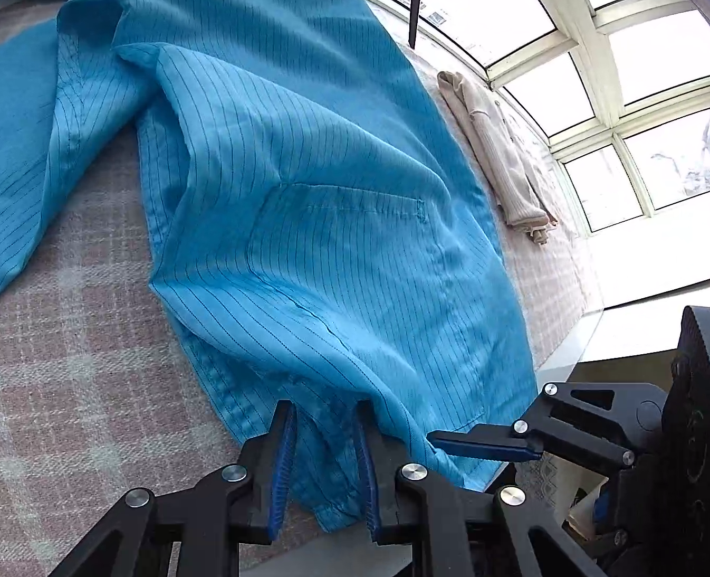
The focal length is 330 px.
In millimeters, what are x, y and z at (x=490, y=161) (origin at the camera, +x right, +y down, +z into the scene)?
(205, -194, 432)

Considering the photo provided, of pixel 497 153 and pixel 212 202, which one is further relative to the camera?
pixel 497 153

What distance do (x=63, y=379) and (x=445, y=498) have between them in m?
0.155

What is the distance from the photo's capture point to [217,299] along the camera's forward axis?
4.84 inches

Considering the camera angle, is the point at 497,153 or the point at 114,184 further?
the point at 497,153

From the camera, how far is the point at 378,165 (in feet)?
0.637

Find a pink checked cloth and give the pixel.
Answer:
(42, 347)

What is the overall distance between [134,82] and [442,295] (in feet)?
0.792

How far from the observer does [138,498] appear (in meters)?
0.052

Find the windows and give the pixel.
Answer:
(649, 125)

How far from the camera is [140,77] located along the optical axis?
0.376 ft

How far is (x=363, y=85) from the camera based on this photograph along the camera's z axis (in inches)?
10.17

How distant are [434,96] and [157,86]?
1.365 ft

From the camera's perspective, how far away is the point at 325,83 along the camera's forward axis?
232 millimetres

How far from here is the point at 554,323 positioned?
1.582 ft

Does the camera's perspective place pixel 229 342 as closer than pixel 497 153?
Yes

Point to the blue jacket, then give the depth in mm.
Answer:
(332, 220), 180 mm

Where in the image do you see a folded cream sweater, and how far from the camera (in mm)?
(496, 152), 424 mm

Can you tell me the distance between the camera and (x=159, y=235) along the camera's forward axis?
12.9 centimetres

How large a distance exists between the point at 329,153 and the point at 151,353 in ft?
0.442

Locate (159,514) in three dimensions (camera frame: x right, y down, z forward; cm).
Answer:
(-4.6, 5.3, 5.2)
